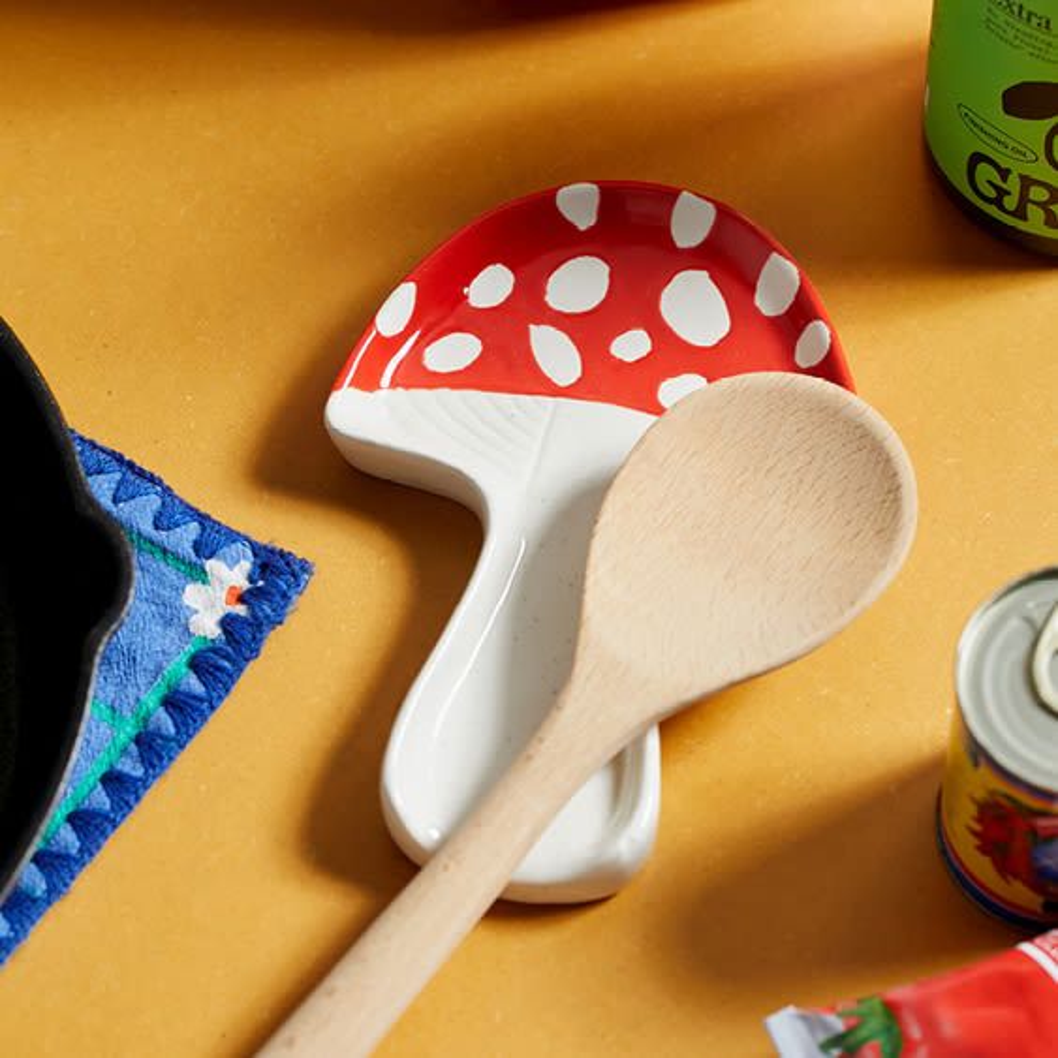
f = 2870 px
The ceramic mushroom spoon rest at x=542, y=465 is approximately 13.0 centimeters in width.
